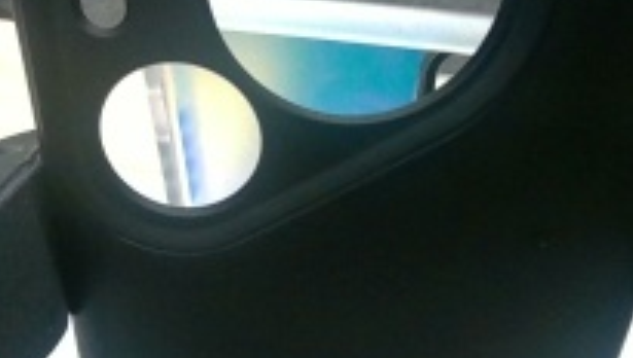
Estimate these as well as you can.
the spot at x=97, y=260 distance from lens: 8.5cm.
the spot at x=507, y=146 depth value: 7.9cm.
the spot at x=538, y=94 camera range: 7.7cm.
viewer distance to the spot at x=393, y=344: 9.1cm.
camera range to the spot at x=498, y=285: 8.8cm.
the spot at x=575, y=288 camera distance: 8.9cm.
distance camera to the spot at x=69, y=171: 8.1cm.
